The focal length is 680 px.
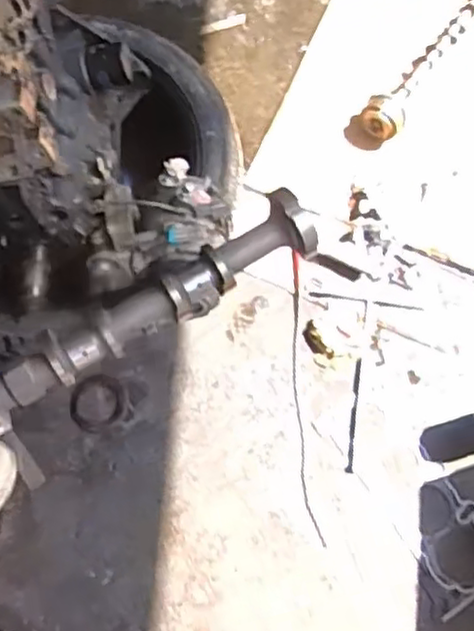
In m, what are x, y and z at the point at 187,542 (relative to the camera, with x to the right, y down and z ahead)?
(-0.080, 0.366, 1.107)

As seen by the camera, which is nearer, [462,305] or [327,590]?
[327,590]

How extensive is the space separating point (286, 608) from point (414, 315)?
1.740 feet

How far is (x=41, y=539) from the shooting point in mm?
1116

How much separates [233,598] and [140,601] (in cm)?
14.8

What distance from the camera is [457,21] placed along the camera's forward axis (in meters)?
1.339

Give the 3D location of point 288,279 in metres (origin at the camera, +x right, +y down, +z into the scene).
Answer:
(0.091, -0.066, 1.202)

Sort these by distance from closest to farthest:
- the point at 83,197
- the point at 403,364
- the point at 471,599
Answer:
the point at 83,197
the point at 471,599
the point at 403,364

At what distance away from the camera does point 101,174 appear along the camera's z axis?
104.8cm

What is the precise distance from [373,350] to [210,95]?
53.6 centimetres

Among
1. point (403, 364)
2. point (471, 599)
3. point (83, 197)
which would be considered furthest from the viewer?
point (403, 364)

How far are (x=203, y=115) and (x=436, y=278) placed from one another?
506 millimetres

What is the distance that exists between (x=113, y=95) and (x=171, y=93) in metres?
0.109

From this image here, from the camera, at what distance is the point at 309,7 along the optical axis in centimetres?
138.6

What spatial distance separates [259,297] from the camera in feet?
3.960

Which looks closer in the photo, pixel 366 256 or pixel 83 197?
pixel 83 197

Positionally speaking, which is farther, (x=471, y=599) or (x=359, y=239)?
(x=359, y=239)

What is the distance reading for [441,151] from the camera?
1.264m

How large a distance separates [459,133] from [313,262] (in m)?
0.387

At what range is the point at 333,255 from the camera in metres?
1.217

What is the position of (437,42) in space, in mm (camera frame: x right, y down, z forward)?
(397, -541, 1324)

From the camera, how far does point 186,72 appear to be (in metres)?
1.186

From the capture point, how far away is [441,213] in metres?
1.250
